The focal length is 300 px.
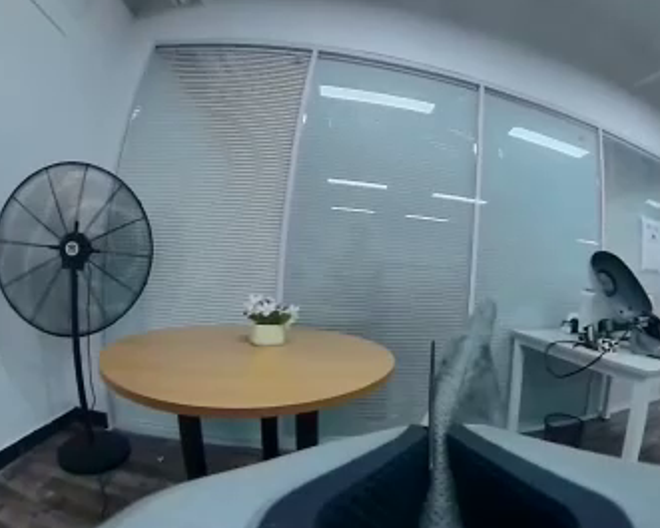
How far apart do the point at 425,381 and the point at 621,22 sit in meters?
3.618

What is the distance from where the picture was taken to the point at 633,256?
1600 millimetres

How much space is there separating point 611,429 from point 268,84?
10.692ft

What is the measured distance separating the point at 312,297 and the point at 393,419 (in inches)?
34.07

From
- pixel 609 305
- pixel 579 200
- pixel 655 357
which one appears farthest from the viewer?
pixel 579 200

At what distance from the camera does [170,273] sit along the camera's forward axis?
5.587 ft

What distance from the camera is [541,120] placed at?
5.485 ft

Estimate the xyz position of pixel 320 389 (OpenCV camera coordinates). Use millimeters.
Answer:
(-35, 305, 722)

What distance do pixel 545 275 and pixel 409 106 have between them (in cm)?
141.7

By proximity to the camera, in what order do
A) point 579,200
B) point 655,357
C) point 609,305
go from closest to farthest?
point 655,357
point 609,305
point 579,200

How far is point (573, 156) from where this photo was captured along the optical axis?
64.95 inches

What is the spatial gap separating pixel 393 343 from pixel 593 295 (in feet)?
3.978

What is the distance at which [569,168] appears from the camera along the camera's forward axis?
1.646 meters

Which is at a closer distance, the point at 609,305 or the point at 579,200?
the point at 609,305

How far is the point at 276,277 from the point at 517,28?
254.9cm

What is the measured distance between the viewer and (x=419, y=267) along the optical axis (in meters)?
1.659

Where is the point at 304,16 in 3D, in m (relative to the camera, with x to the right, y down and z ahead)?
(-0.278, -1.608, 1.749)

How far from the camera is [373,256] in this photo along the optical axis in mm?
1671

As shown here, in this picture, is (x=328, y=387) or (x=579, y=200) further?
(x=579, y=200)

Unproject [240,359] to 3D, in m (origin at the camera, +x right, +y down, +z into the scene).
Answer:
(-0.292, 0.295, 0.961)

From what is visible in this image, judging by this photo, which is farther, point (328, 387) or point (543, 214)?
point (543, 214)

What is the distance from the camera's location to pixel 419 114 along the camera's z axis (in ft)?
5.561

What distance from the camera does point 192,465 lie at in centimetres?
94.6
